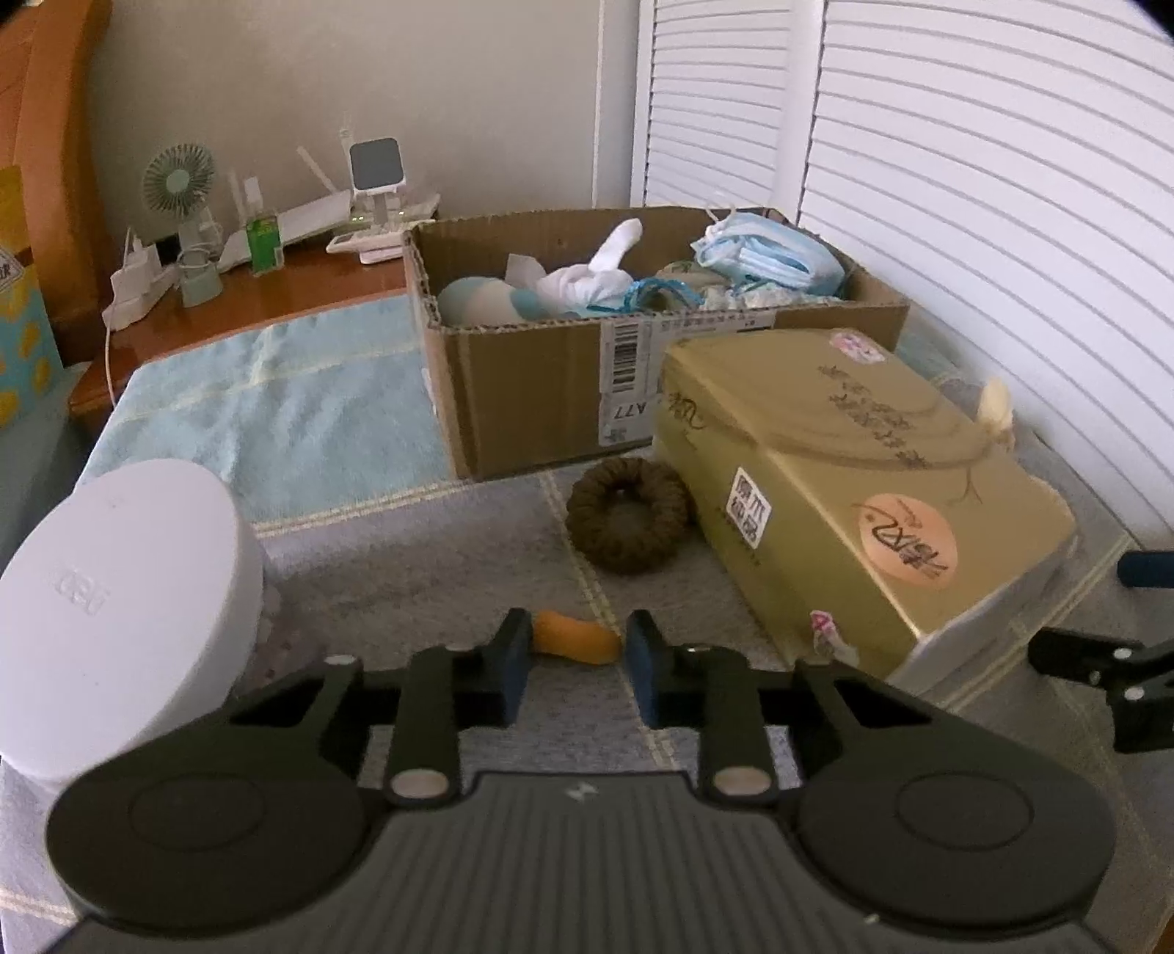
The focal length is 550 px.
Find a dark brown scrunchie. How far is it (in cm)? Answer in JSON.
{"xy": [629, 516], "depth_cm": 19.5}
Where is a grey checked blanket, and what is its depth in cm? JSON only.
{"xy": [410, 558], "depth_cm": 19.0}
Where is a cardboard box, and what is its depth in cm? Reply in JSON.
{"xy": [542, 397], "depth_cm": 19.7}
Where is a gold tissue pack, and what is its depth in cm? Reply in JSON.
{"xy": [858, 470], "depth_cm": 13.6}
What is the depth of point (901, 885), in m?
0.04
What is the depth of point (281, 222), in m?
0.63
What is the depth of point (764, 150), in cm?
50.4
